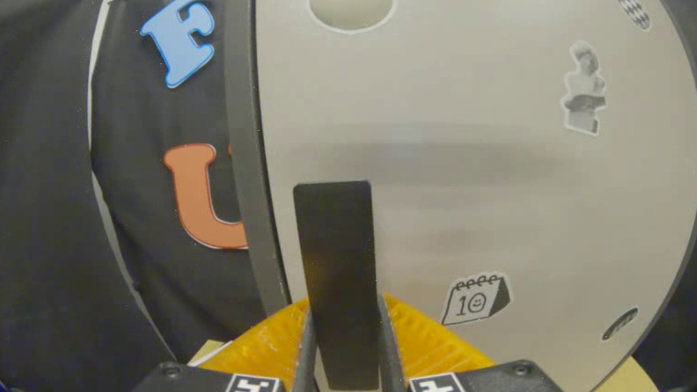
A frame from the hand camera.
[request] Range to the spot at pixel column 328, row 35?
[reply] 139 millimetres
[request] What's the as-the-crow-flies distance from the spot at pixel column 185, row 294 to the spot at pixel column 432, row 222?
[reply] 842 millimetres
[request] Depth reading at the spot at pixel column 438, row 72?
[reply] 141 millimetres
